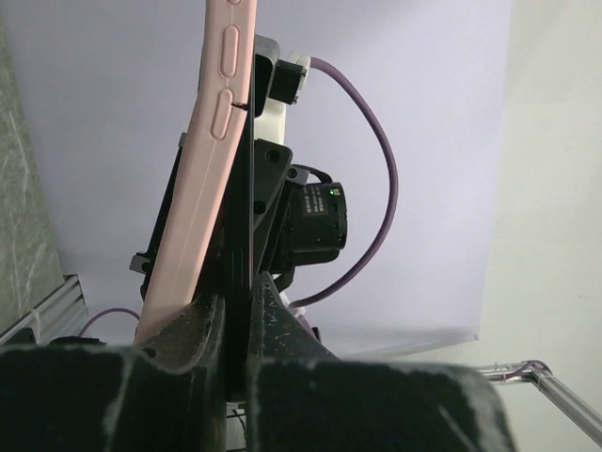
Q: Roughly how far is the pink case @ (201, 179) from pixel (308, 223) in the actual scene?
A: The estimated distance from pixel (308, 223) to the pink case @ (201, 179) is 8.6in.
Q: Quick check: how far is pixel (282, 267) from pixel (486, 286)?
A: The distance separating pixel (282, 267) and pixel (486, 286) is roughly 30.9in.
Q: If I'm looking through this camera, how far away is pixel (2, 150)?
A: The estimated depth of pixel (2, 150) from the camera is 22.7in.
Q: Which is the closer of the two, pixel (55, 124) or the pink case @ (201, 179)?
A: Weighing pixel (55, 124) against the pink case @ (201, 179) for camera distance, the nearer is the pink case @ (201, 179).
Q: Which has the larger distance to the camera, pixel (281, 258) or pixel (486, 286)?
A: Of pixel (281, 258) and pixel (486, 286), the more distant from the viewpoint is pixel (486, 286).
